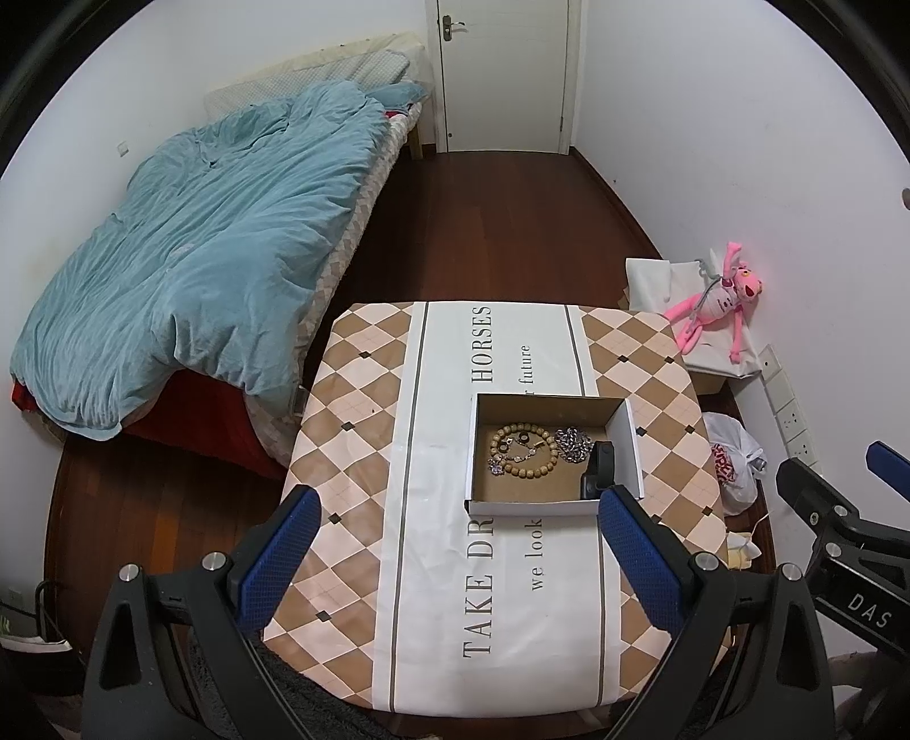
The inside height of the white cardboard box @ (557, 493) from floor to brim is 69 millimetres.
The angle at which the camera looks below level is 54 degrees.
